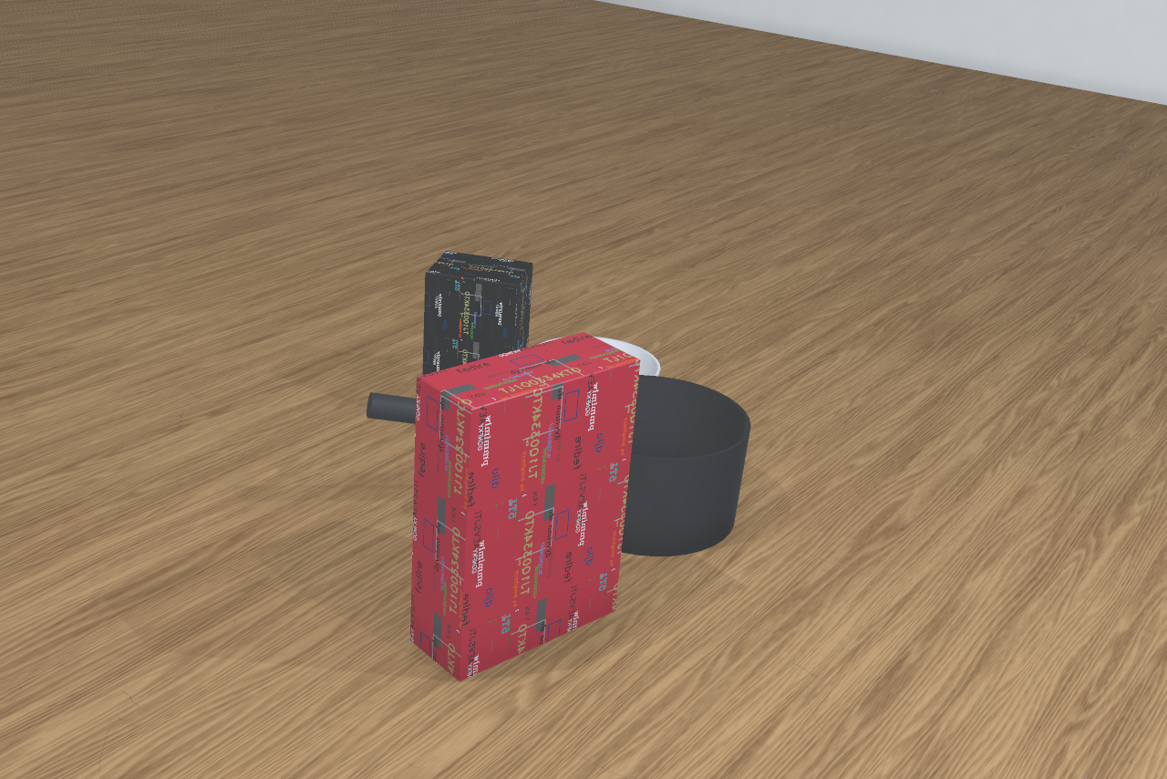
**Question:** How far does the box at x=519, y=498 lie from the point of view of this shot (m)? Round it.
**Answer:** ~0.9 metres.

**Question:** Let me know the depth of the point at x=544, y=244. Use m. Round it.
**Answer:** ~1.9 metres.

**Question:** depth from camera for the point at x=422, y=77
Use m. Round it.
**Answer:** ~2.8 metres.

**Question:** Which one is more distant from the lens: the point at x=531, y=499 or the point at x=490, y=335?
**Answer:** The point at x=490, y=335.

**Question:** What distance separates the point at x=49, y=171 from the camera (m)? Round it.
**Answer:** ~2.0 metres.

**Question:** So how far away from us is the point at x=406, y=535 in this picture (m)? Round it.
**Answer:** ~1.1 metres.

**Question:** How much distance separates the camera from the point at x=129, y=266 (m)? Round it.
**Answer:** ~1.7 metres.

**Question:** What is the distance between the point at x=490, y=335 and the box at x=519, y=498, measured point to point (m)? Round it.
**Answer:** ~0.4 metres.

